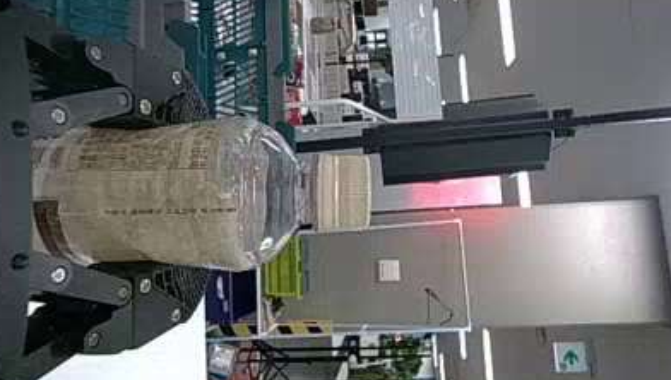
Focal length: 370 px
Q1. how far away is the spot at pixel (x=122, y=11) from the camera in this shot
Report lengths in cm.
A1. 33.0 cm

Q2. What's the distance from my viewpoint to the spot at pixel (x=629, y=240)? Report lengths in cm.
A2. 205.1 cm

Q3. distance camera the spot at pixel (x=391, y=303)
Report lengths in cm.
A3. 221.1 cm

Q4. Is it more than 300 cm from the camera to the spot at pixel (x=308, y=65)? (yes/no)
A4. No

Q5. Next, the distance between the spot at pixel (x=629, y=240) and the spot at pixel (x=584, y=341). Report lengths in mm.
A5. 1274 mm

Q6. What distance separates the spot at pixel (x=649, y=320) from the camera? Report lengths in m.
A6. 1.983 m

